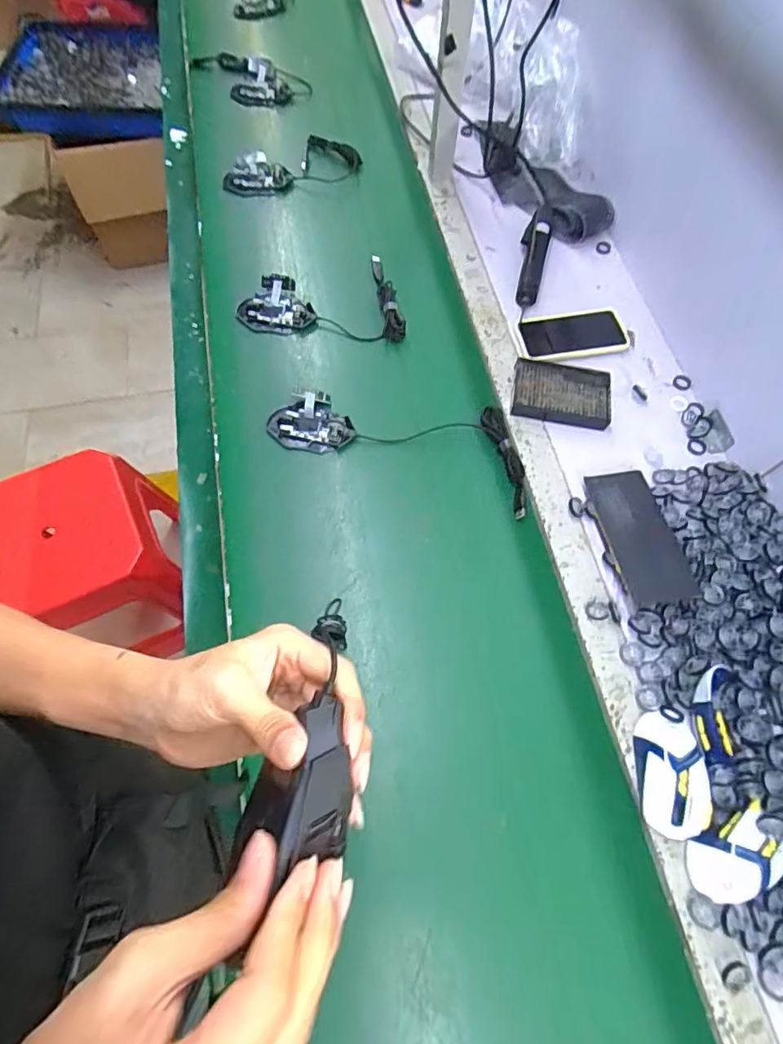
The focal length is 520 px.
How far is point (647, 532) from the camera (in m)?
0.637
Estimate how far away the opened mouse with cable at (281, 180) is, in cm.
92.6
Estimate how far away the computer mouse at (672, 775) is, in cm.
53.7
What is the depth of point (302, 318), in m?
0.776
